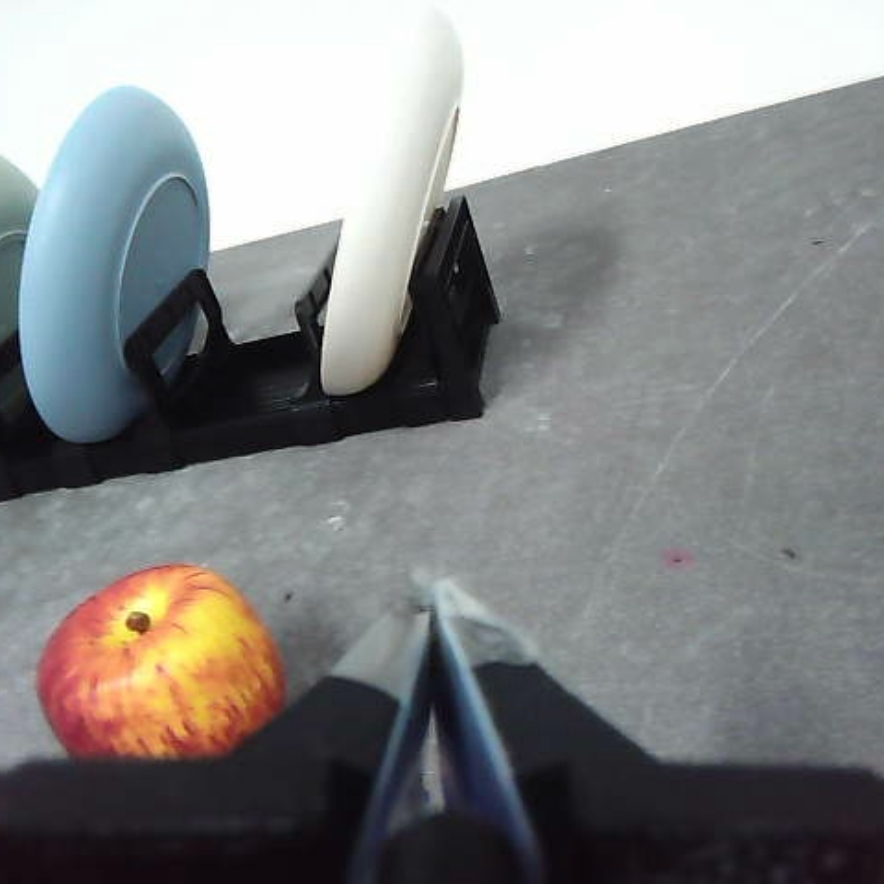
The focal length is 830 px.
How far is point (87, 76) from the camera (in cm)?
75.7
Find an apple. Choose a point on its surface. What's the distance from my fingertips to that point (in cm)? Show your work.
Where the fingertips would meet: at (433, 599), depth ≈ 13.4 cm
Apple: at (159, 663), depth ≈ 24.1 cm
Ahead = object depth - fingertip depth = 24.1 - 13.4 = 10.7 cm
Right of the fingertips ≈ -7.9 cm
Down from the fingertips ≈ 3.9 cm
Total distance = √(ahead² + right² + down²) = √(10.7² + (-7.9)² + 3.9²) = 13.9 cm
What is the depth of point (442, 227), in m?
0.437
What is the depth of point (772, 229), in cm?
49.6
